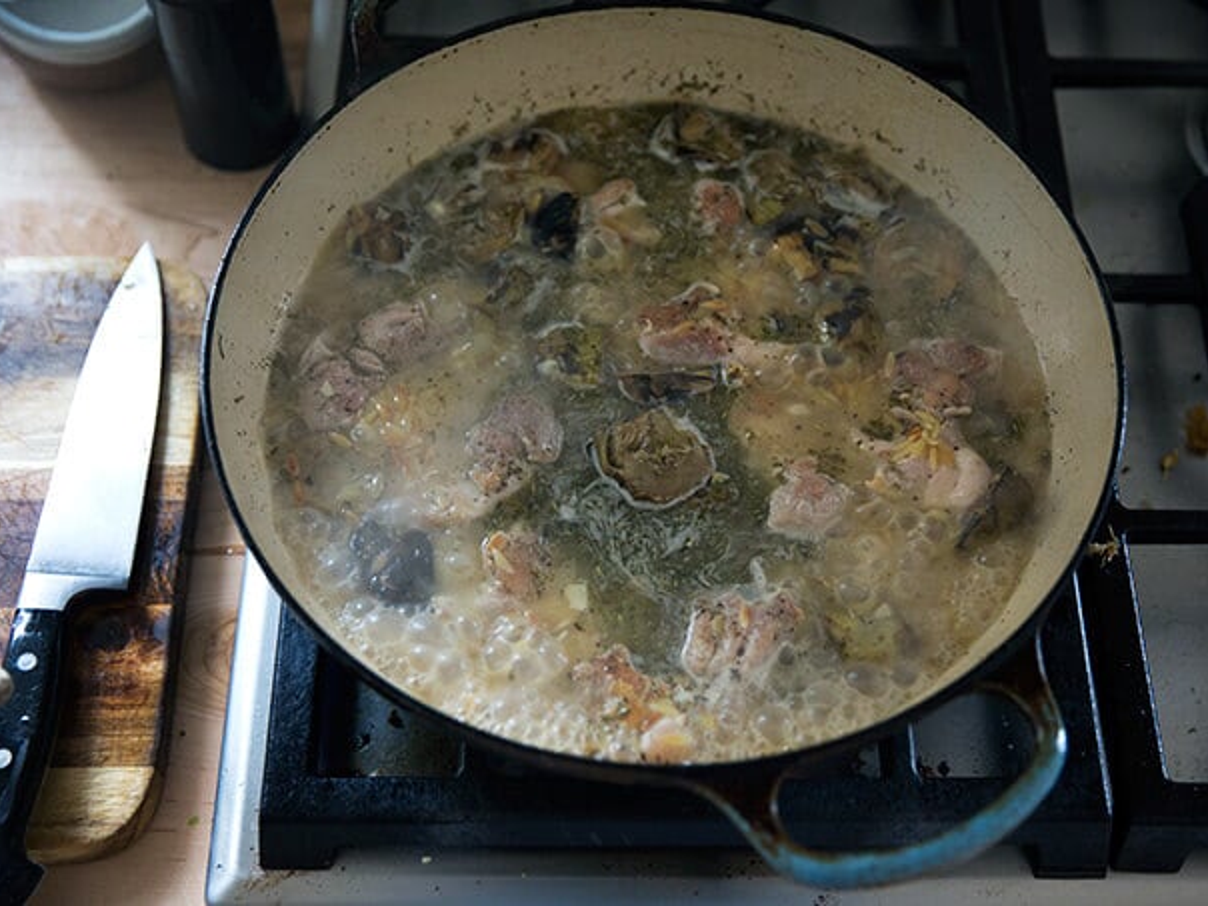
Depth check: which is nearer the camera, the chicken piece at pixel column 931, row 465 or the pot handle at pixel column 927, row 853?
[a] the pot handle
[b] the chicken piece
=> a
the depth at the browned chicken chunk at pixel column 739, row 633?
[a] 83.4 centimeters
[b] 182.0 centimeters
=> a
